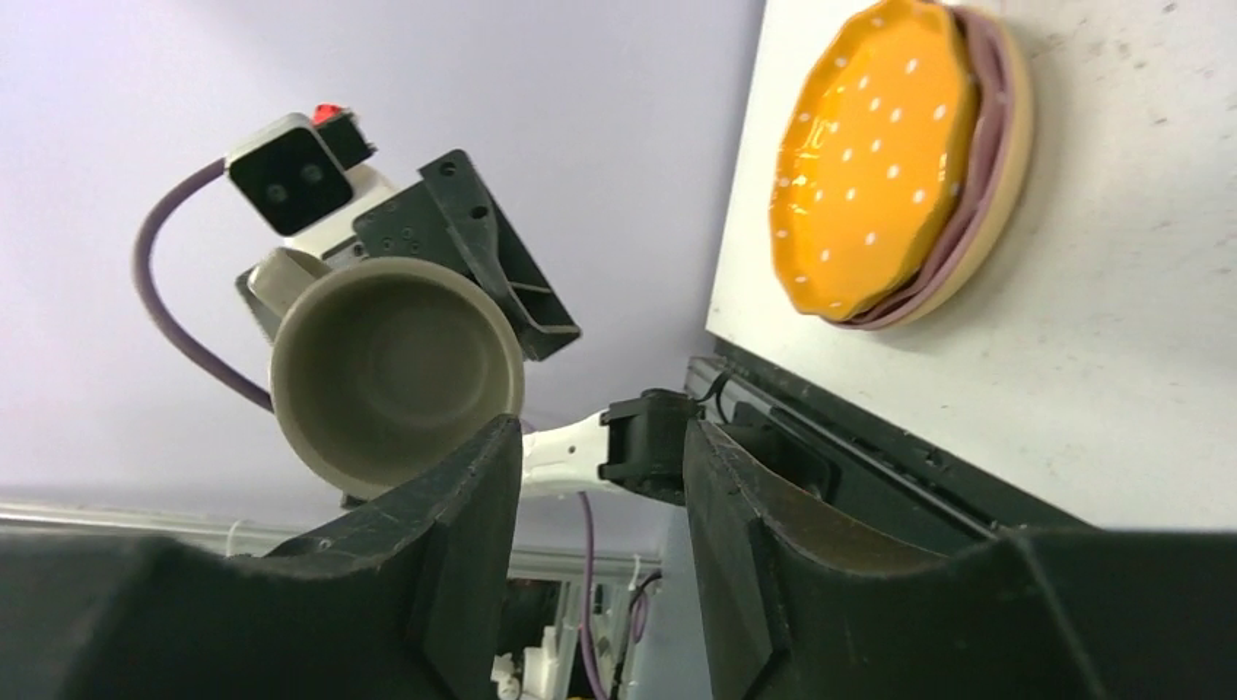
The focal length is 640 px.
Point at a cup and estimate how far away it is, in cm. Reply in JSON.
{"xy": [397, 358], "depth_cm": 19.2}
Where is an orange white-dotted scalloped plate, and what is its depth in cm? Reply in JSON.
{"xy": [883, 120], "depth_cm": 38.3}
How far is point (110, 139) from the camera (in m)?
0.683
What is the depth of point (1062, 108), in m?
0.314
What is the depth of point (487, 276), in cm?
23.0
